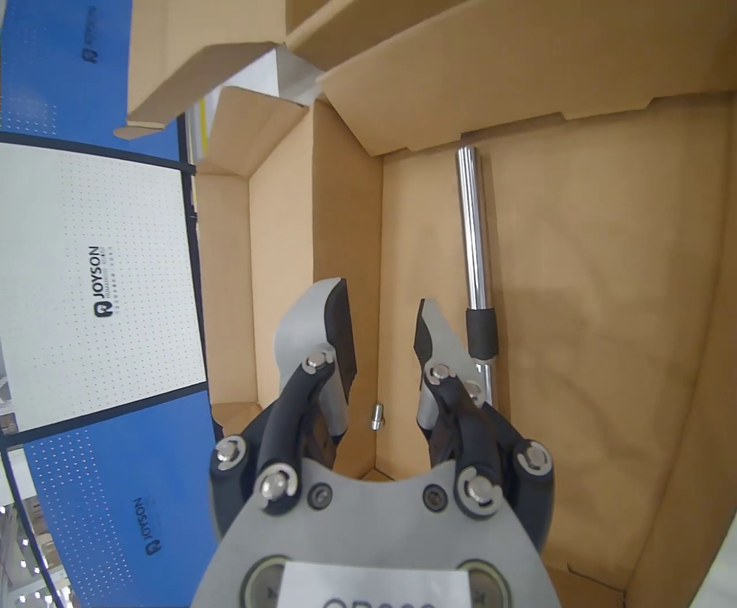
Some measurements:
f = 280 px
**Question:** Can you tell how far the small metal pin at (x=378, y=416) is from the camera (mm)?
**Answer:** 267 mm.

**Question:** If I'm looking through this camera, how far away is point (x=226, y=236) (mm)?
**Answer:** 346 mm.

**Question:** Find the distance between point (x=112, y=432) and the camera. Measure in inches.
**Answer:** 59.4 in.

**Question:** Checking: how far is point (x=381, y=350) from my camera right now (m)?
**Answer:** 0.265 m.

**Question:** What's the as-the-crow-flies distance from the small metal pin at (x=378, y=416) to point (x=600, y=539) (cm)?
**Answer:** 17.9 cm.

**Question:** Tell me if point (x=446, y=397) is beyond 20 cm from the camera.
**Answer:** No.

